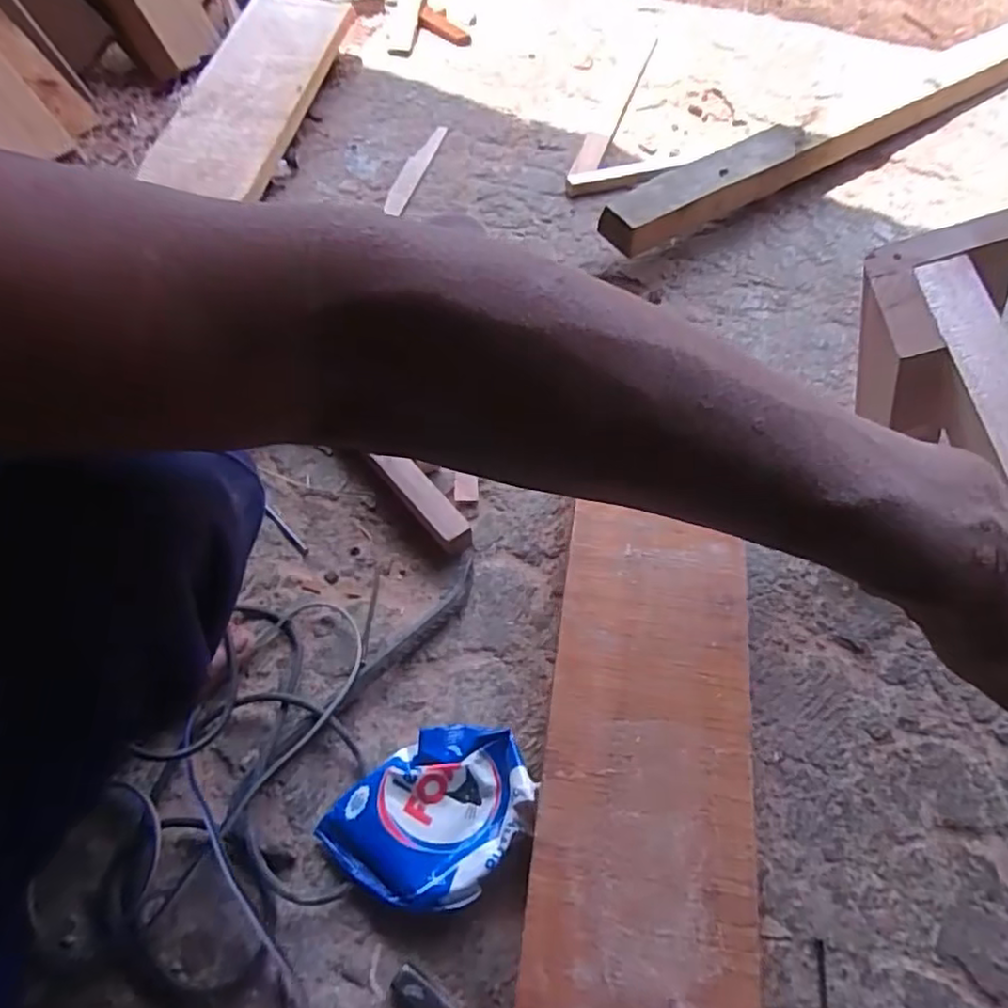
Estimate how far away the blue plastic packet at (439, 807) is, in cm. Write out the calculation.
Edge pixels: (346, 876), (514, 737)
Real size ≈ 17.0 cm
Apparent size = √((514 − 346)² + (876 − 737)²) = 218 px
Focal length ≈ 640 px
Distance from the camera = focal length × real size / apparent size = 640 × 17.0 / 218 = 49.9 cm
